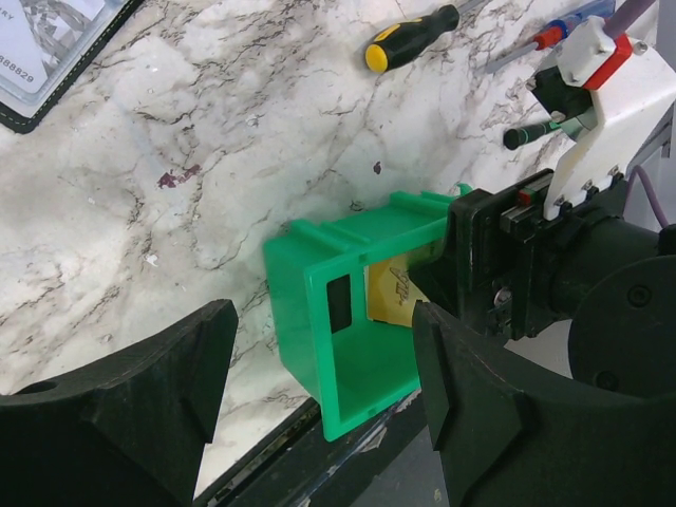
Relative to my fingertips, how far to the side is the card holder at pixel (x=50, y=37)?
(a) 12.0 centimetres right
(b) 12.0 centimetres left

(b) 12.0 centimetres left

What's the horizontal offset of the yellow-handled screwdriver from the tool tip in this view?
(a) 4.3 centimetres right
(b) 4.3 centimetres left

(a) 4.3 centimetres right

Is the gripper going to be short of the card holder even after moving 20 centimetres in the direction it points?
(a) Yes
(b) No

(b) No

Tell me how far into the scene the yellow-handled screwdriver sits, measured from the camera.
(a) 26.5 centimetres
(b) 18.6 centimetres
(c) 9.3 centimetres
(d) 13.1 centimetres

(a) 26.5 centimetres

